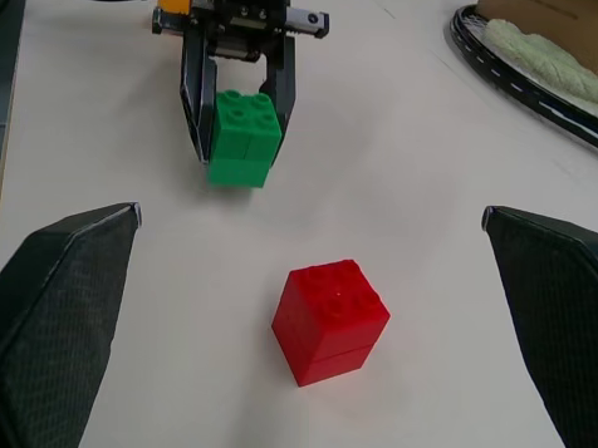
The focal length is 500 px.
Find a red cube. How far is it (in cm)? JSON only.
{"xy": [329, 321], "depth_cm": 17.1}
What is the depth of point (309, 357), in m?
0.18
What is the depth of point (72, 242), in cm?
7.1
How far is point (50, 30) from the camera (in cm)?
36.3
